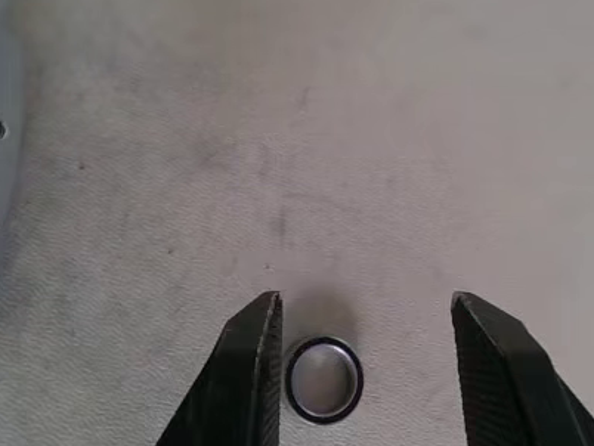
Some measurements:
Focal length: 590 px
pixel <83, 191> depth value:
13.6 cm
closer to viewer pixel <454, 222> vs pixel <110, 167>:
Pixel <110, 167>
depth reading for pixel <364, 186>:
15.8 cm
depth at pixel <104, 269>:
13.5 cm
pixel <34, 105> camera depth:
13.5 cm
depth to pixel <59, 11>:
14.1 cm
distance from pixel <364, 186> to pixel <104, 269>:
7.0 cm
